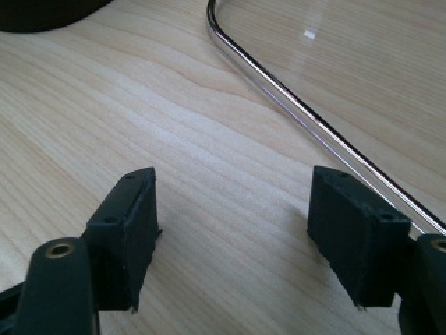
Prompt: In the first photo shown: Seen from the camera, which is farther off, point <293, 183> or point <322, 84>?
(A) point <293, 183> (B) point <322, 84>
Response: B

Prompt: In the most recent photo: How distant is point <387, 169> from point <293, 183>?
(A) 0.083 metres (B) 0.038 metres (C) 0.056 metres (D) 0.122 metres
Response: B

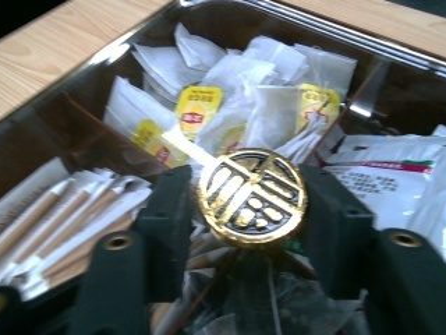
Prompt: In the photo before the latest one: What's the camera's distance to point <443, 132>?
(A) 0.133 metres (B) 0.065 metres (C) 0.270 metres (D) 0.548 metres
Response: A

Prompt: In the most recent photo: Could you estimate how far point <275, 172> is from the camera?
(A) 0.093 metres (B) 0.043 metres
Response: A

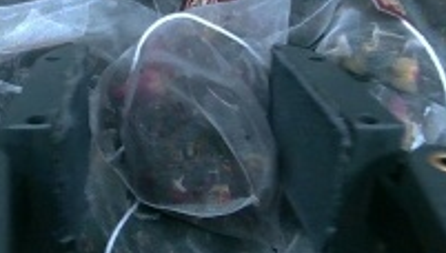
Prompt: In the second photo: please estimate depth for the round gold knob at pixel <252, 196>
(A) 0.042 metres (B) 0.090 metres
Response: B

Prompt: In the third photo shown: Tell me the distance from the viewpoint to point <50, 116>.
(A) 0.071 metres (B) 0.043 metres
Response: A

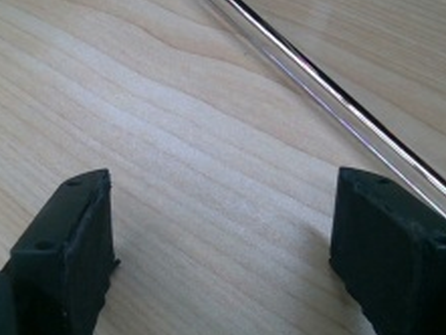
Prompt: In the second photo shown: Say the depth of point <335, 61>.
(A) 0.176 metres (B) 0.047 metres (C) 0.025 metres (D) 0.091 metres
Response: A

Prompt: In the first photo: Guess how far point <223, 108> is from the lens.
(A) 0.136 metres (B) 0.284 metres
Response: A

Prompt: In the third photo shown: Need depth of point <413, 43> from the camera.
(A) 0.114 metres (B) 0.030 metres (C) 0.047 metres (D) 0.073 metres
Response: A

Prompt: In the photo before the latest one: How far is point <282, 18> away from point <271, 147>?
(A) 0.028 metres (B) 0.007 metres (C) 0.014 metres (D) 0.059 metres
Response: A

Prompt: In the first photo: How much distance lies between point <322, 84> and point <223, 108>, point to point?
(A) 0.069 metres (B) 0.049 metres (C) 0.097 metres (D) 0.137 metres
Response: B

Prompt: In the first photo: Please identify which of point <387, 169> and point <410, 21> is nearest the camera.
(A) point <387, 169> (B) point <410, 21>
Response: A

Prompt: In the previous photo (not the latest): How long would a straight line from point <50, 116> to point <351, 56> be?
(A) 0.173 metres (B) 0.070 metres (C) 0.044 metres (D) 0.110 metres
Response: B

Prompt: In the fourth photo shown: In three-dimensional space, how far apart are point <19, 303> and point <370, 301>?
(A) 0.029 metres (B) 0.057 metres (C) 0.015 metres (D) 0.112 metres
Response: B

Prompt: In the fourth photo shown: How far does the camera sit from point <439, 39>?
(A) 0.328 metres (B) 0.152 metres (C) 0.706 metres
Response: B

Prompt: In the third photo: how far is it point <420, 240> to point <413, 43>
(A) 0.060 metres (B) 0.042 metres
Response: A

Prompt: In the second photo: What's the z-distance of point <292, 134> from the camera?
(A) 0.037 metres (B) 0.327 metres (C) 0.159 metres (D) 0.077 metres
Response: C

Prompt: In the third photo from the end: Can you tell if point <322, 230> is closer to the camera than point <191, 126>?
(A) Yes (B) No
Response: A

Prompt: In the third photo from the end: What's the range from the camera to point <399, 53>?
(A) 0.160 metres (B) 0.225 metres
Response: A

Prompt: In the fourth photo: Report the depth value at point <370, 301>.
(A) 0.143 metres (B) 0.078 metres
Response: B

